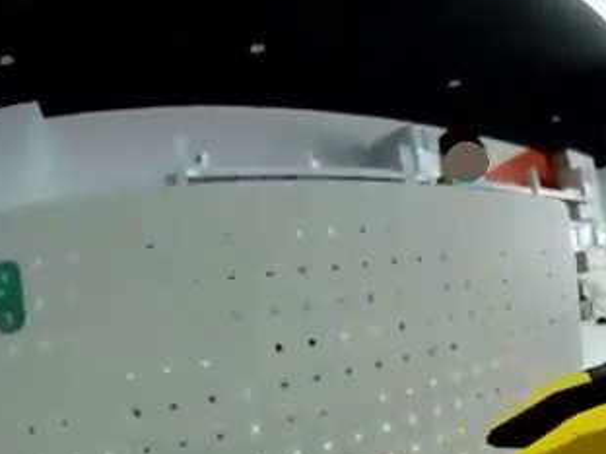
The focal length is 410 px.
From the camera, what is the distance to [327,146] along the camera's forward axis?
10.378ft

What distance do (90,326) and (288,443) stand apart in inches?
6.12

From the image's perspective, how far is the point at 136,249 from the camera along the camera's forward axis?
0.251 m

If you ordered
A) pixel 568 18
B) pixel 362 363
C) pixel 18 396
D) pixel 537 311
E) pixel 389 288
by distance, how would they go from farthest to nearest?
1. pixel 568 18
2. pixel 537 311
3. pixel 389 288
4. pixel 362 363
5. pixel 18 396

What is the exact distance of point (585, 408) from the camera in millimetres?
116

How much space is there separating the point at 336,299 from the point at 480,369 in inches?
6.19

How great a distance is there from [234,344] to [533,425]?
19.0 cm

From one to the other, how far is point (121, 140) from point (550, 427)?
2955 millimetres

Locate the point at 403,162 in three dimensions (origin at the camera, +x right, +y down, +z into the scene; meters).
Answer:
(0.658, -0.455, 2.728)

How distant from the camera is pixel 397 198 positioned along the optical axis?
0.330m

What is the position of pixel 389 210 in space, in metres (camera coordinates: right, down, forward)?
(0.068, -0.014, 0.325)

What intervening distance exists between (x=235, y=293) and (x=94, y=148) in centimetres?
276.2

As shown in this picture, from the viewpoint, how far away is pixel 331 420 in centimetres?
27.1

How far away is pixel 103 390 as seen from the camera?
0.224 metres

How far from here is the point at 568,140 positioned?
160.67 inches

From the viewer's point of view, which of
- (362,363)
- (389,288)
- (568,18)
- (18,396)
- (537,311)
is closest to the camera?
(18,396)

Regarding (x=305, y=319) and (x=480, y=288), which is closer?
(x=305, y=319)

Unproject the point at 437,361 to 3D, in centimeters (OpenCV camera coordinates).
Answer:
(11.1, 11.0, 31.5)

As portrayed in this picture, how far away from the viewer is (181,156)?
2.195 m

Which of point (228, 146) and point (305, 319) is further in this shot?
point (228, 146)

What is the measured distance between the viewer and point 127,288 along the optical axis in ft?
0.800

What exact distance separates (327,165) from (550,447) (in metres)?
3.071

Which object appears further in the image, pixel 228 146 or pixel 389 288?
pixel 228 146
